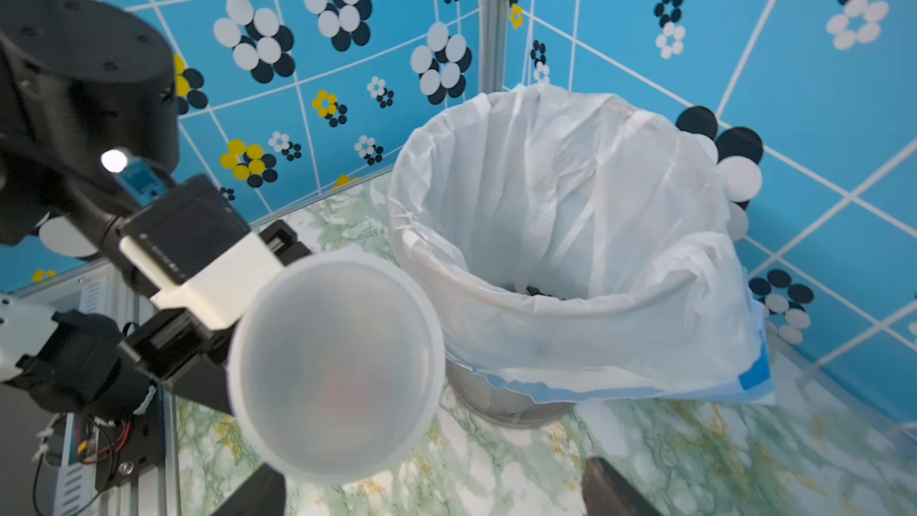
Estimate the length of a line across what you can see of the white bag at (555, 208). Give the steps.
Real size ≈ 25.2 cm
Opposite edges: (526, 88), (599, 389)
Apparent size = √((599 − 526)² + (389 − 88)²) = 310 px
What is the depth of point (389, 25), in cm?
61.1
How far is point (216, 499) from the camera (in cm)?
39.8
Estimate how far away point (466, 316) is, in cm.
22.5
